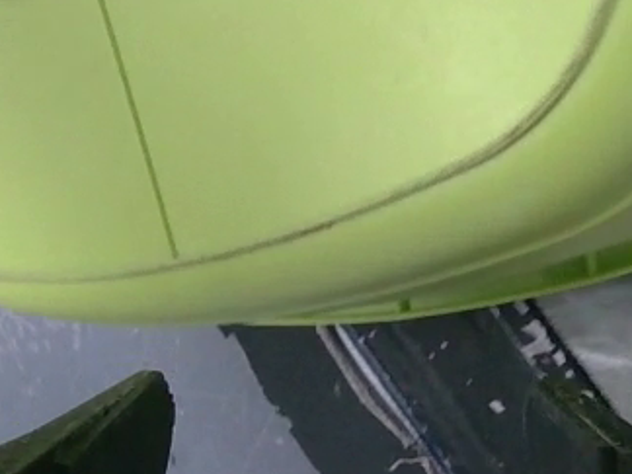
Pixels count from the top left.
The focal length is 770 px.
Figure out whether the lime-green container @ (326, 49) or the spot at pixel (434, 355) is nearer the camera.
lime-green container @ (326, 49)
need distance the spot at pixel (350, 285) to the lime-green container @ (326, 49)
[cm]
4.3
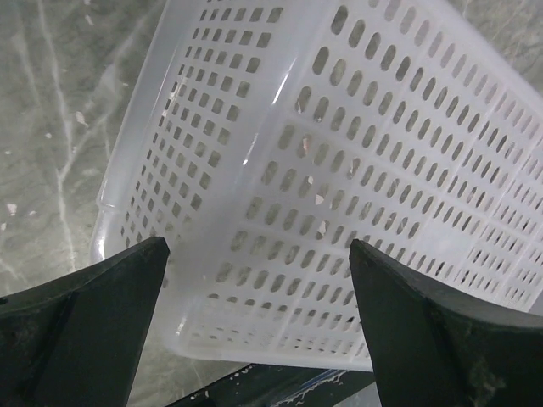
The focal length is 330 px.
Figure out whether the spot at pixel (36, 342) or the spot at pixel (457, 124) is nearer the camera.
spot at pixel (36, 342)
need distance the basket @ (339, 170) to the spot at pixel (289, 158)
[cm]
2.6
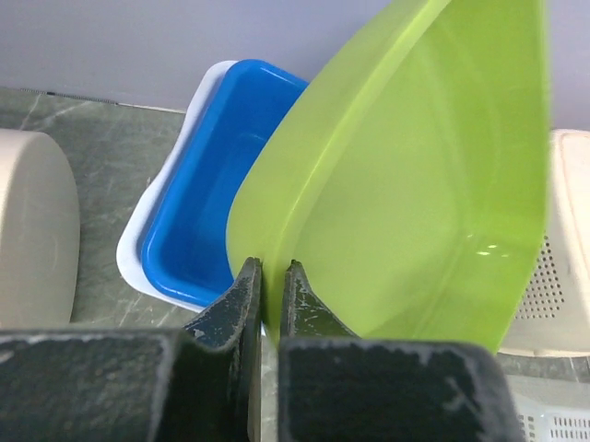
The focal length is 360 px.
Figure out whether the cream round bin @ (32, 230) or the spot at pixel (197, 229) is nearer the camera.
cream round bin @ (32, 230)
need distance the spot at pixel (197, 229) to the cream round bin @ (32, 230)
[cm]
20.6
